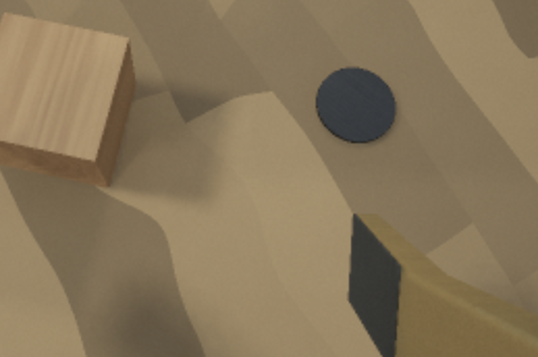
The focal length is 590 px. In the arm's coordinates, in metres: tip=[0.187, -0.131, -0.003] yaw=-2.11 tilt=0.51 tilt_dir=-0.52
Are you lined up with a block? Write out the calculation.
Block: at (52, 100)
Where the gripper would land: (135, 274)
Gap right in the picture: about -0.020 m
Gap up in the picture: about 0.042 m
Picture right, in the arm's axes = (cos(yaw), sin(yaw)) = (cos(-2.11), sin(-2.11)) = (-0.513, -0.858)
Picture up, in the arm's axes = (-sin(yaw), cos(yaw)) = (0.858, -0.513)
Move = gap right * picture right + gap up * picture up = -0.020 * (-0.513, -0.858) + 0.042 * (0.858, -0.513) = (0.046, -0.004) m
New position = tip + move = (0.187, -0.131) + (0.046, -0.004) = (0.233, -0.135) m
Distance to move = sqrt(0.046^2 + (-0.004)^2) = 0.046 m
Lined up (within 0.02 m)? 0.046 >= 0.02, so no
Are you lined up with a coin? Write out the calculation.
Coin: at (356, 104)
Where the gripper would land: (135, 274)
Gap right in the picture: about 0.070 m
Gap up in the picture: about 0.052 m
Picture right, in the arm's axes = (cos(yaw), sin(yaw)) = (cos(-2.11), sin(-2.11)) = (-0.513, -0.858)
Picture up, in the arm's axes = (-sin(yaw), cos(yaw)) = (0.858, -0.513)
Move = gap right * picture right + gap up * picture up = 0.070 * (-0.513, -0.858) + 0.052 * (0.858, -0.513) = (0.009, -0.087) m
New position = tip + move = (0.187, -0.131) + (0.009, -0.087) = (0.196, -0.218) m
Distance to move = sqrt(0.009^2 + (-0.087)^2) = 0.087 m
Lined up (within 0.02 m)? 0.087 >= 0.02, so no
